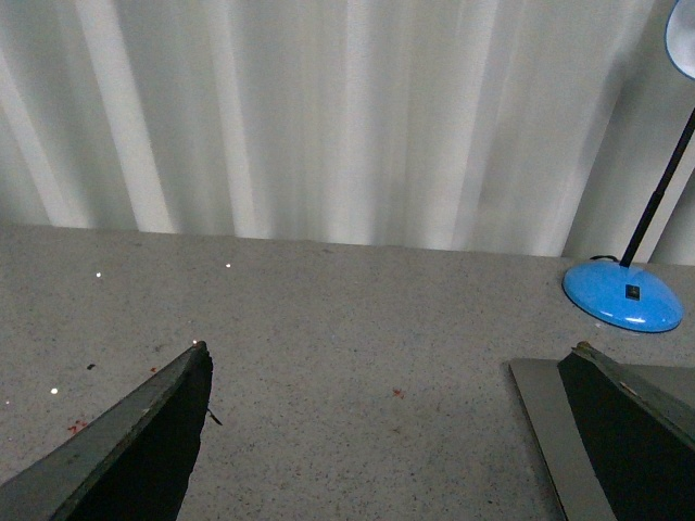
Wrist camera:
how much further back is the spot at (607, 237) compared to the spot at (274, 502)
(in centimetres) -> With the spot at (274, 502) set to zero depth, the spot at (607, 237) sits at 32.4 cm.
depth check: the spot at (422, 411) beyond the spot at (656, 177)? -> No.
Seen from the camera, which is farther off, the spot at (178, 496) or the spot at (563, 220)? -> In this photo, of the spot at (178, 496) and the spot at (563, 220), the more distant one is the spot at (563, 220).
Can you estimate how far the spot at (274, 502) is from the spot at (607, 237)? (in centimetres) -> The direct distance between the spot at (607, 237) and the spot at (274, 502) works out to 58.9 cm.
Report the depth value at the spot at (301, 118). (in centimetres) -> The spot at (301, 118) is at a depth of 58.1 cm.
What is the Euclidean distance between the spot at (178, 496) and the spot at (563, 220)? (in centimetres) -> The straight-line distance between the spot at (178, 496) and the spot at (563, 220) is 64.5 cm.
